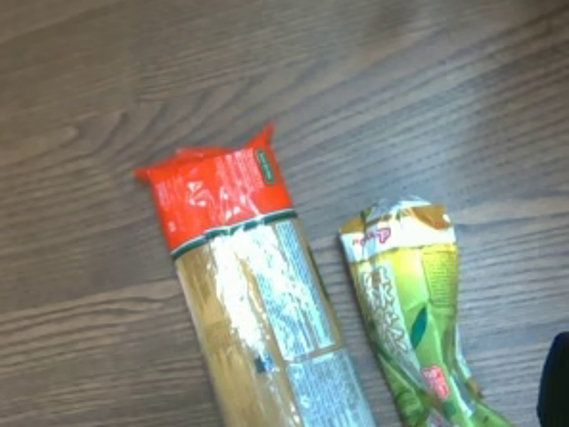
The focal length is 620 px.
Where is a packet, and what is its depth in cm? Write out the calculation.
Pixel: (292, 403)
Endpoints: (201, 348), (330, 304)
Size in the image = sqrt((330 - 201)**2 + (348 - 304)**2) = 136 px
Physical size ~ 7.9 cm
Distance = focal length * physical size / size in the image = 620 * 7.9 / 136 = 36.0 cm
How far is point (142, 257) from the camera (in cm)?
41.7
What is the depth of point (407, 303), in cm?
32.0
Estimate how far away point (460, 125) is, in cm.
39.5
